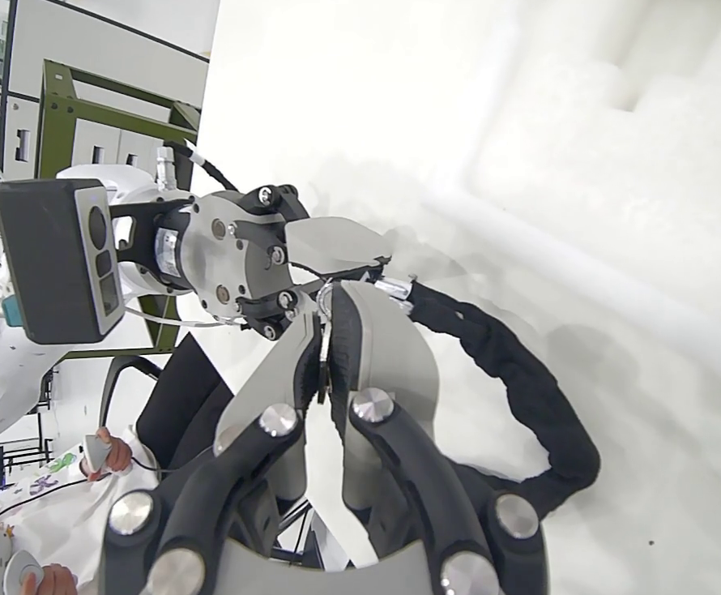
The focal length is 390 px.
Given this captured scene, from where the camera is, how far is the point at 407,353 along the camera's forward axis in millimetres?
103

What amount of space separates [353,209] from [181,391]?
599 mm

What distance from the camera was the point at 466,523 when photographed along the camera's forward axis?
0.064 metres

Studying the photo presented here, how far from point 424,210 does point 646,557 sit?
0.230 metres

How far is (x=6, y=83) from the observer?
129.0 centimetres

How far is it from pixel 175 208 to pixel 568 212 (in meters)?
0.223

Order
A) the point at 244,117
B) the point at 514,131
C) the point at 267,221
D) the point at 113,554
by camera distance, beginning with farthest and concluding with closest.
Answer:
1. the point at 244,117
2. the point at 267,221
3. the point at 514,131
4. the point at 113,554

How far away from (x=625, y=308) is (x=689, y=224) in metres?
0.037

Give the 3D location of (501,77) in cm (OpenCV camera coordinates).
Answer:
(6.7, -10.5, 18.9)

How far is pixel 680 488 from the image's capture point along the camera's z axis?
0.169 metres

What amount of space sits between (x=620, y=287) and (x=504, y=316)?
81 mm

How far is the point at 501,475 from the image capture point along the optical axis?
23.0cm

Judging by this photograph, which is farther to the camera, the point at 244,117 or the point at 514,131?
the point at 244,117

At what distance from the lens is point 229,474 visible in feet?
0.237

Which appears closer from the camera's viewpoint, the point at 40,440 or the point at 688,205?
the point at 688,205

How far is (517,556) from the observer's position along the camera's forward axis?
6.3 centimetres

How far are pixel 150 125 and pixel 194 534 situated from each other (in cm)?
87.8

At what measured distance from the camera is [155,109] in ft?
3.409

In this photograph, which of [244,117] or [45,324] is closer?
[45,324]

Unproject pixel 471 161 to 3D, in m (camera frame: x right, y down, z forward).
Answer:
(0.055, -0.068, 0.201)

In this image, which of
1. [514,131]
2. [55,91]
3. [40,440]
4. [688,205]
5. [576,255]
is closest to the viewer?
[688,205]

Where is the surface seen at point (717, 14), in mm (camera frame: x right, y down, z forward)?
(133, -106, 139)

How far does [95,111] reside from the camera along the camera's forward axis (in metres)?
0.700
